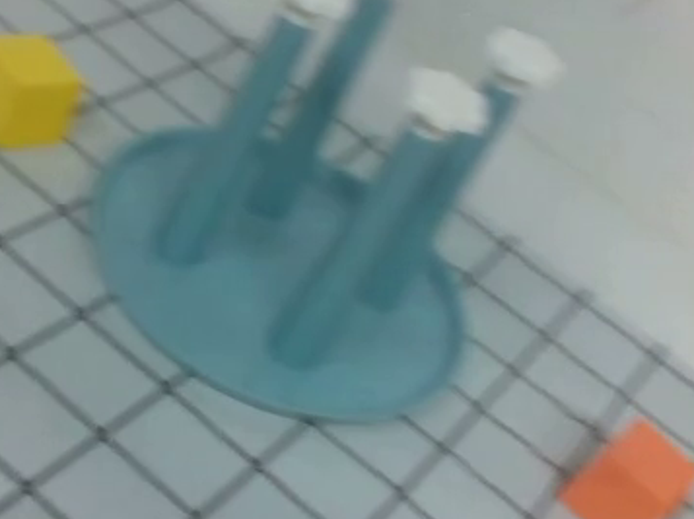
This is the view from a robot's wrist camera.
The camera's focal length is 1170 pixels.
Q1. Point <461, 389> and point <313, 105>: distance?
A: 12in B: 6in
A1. B

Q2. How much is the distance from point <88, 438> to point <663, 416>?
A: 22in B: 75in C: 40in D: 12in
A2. D

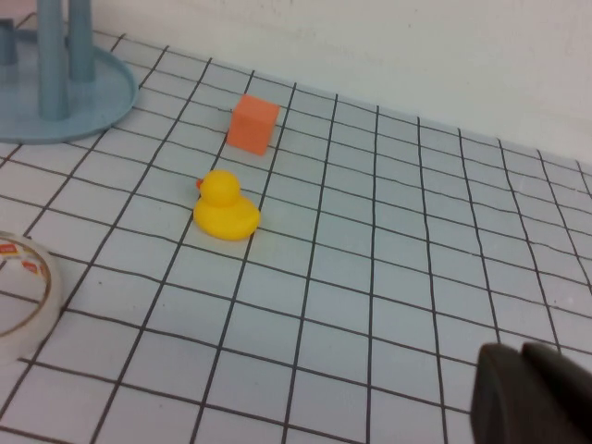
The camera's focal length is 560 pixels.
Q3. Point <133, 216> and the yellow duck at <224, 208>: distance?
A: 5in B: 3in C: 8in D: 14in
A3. B

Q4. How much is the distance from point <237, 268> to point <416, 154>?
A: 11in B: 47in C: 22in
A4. A

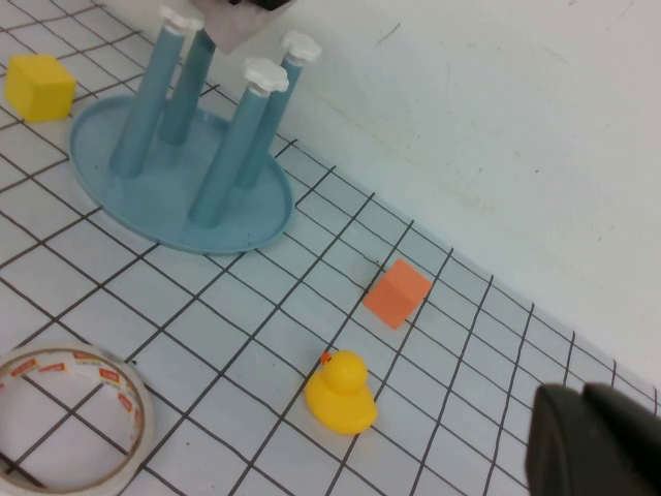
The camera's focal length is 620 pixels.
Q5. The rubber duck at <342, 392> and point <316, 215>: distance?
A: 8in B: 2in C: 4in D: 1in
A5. A

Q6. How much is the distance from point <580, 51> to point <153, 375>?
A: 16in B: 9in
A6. A

